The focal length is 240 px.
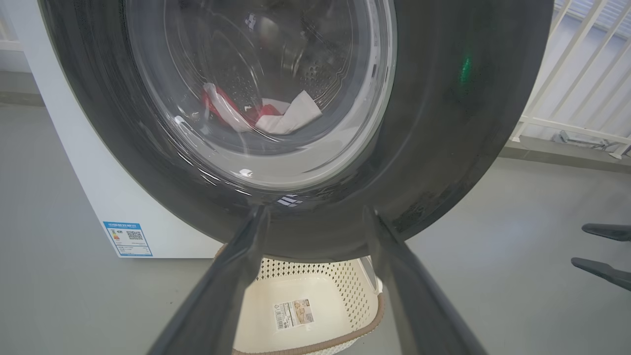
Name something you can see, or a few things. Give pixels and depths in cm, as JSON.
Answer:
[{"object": "white railing", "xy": [577, 88], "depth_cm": 131.9}]

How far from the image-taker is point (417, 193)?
0.238 m

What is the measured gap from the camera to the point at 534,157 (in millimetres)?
1456

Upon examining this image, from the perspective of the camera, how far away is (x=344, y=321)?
516mm

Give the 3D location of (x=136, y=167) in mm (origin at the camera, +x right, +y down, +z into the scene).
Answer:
(-262, -33, 343)

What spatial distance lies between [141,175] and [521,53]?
0.450 metres

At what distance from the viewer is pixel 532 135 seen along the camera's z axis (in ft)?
4.980

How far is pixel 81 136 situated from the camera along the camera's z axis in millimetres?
348

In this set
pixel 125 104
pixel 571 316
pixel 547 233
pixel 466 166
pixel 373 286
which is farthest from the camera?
pixel 547 233

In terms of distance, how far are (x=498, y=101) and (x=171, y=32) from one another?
0.404m

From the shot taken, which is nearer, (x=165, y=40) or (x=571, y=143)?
(x=165, y=40)

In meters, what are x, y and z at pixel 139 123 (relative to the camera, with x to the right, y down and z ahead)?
(-0.242, -0.093, 0.322)

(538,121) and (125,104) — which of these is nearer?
(125,104)

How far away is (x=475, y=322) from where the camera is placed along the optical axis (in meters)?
0.571

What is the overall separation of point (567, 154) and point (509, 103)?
192.4cm

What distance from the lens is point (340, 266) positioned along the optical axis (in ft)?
1.814

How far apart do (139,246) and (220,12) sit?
0.484 meters

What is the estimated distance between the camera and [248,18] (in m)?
0.349
